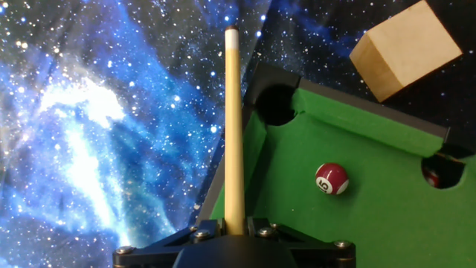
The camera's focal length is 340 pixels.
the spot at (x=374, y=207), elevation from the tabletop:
51 millimetres
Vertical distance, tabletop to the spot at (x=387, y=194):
52 millimetres
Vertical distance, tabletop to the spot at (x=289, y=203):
51 millimetres
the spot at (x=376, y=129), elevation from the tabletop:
67 millimetres
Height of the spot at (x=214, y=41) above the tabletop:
0 millimetres
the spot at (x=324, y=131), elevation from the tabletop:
52 millimetres
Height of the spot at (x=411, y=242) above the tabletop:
51 millimetres
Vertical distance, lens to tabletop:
335 millimetres
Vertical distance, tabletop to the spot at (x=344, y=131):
53 millimetres
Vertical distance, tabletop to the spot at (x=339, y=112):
67 millimetres
